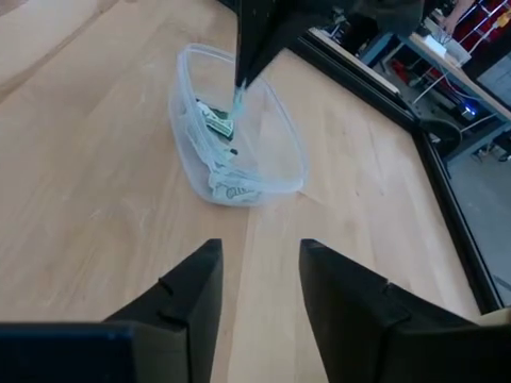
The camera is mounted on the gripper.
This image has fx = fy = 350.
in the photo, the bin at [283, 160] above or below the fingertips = above
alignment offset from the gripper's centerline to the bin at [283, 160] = right by 4.6cm and down by 3.4cm
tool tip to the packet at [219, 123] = 21.6cm
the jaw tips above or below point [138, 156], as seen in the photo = below
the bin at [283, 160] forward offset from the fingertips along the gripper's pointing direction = 24.0cm
